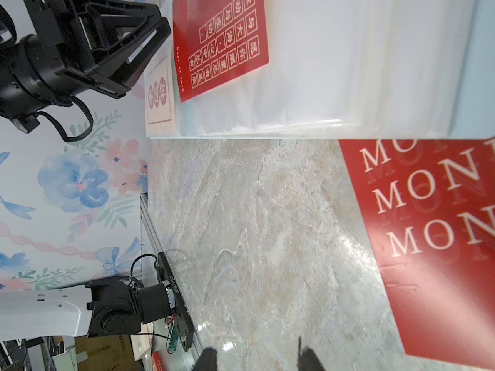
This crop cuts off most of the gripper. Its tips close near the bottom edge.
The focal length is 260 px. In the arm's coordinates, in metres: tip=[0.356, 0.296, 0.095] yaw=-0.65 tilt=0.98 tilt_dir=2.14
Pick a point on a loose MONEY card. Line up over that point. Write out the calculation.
Loose MONEY card: pixel (488, 242)
Where the gripper would land: (386, 297)
Offset right in the picture: about 0.040 m
Offset up in the picture: about 0.039 m
Picture right, in the arm's axes = (cos(yaw), sin(yaw)) = (cos(-0.65), sin(-0.65)) = (0.796, -0.605)
Picture up, in the arm's axes = (-sin(yaw), cos(yaw)) = (0.605, 0.796)
Move = offset right * picture right + offset up * picture up = 0.040 * (0.796, -0.605) + 0.039 * (0.605, 0.796) = (0.055, 0.007) m
Goal = tip + move = (0.356, 0.296) + (0.055, 0.007) = (0.411, 0.303) m
Distance to move = sqrt(0.055^2 + 0.007^2) = 0.055 m
Lined up to begin with (within 0.02 m)? 0.055 >= 0.02, so no
